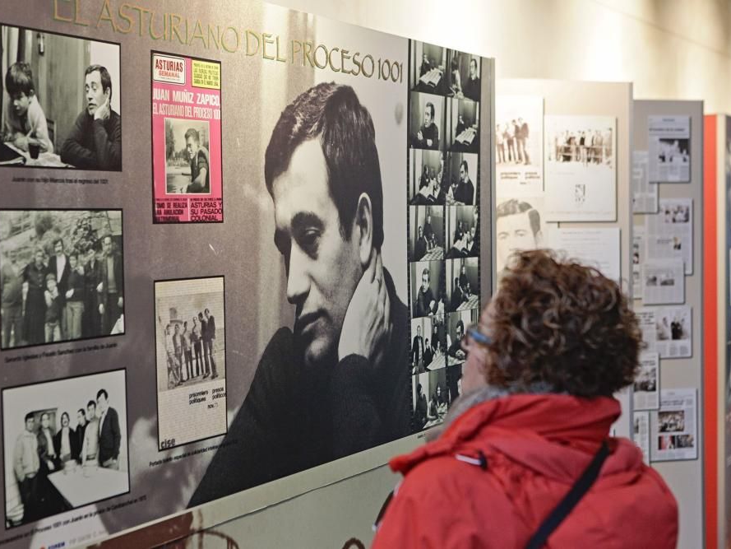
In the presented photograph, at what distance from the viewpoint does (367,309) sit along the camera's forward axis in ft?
11.5

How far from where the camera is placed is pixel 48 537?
235 cm

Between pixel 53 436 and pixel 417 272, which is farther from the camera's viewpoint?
pixel 417 272

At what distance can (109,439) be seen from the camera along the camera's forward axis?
2504 millimetres

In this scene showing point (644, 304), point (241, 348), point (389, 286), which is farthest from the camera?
point (644, 304)

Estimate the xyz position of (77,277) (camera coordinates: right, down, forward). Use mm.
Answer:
(-738, 8, 2418)

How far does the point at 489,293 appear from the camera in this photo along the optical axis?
4.22m

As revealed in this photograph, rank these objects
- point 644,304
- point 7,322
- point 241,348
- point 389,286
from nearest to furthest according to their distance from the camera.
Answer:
point 7,322 → point 241,348 → point 389,286 → point 644,304

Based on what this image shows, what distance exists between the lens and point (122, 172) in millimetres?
2534

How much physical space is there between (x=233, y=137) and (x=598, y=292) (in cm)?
143

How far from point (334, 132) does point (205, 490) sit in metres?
1.30

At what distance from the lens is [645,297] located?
6.00 metres

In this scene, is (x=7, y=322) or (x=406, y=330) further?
(x=406, y=330)

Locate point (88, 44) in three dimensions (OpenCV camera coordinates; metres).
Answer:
(-0.71, -0.59, 2.42)

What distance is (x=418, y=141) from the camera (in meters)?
3.75

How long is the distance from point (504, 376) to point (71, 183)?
123cm

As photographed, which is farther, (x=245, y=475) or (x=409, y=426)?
(x=409, y=426)

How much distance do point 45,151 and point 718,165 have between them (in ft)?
17.6

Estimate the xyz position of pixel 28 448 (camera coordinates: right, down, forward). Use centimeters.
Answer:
(-82, 43, 230)

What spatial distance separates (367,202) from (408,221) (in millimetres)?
280

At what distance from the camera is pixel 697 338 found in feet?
19.9

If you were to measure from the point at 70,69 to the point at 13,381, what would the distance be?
2.58ft

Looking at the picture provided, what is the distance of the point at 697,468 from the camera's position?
608 centimetres
